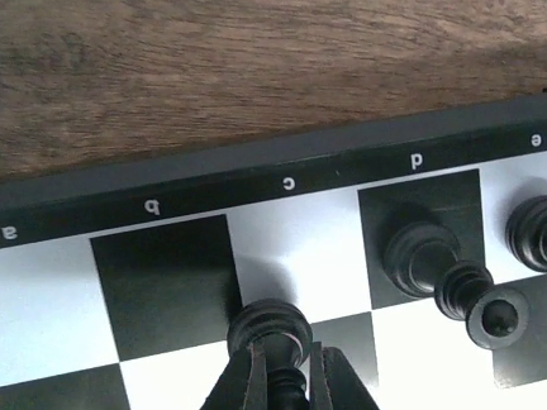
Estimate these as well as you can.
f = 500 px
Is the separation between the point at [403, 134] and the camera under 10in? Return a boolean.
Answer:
True
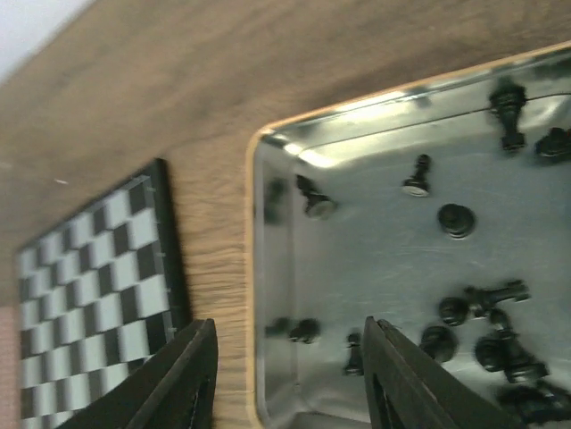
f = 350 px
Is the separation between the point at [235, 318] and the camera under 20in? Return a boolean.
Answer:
True
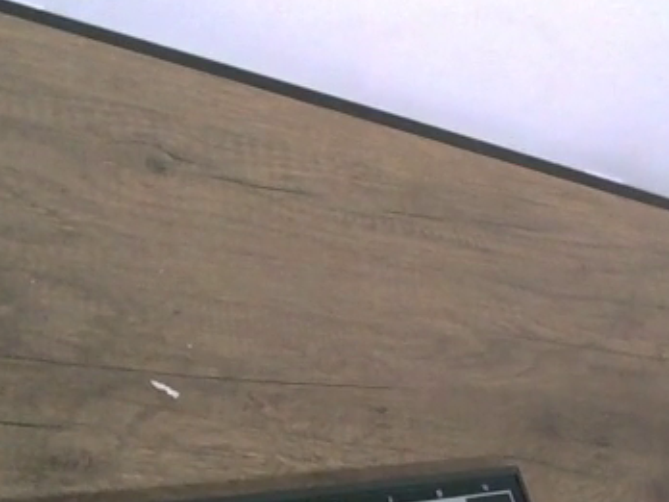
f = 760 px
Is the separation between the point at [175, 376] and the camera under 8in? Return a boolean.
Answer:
False
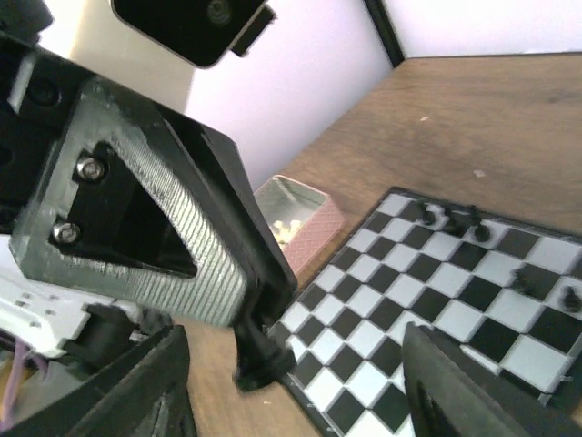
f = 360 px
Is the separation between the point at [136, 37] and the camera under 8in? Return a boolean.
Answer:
True
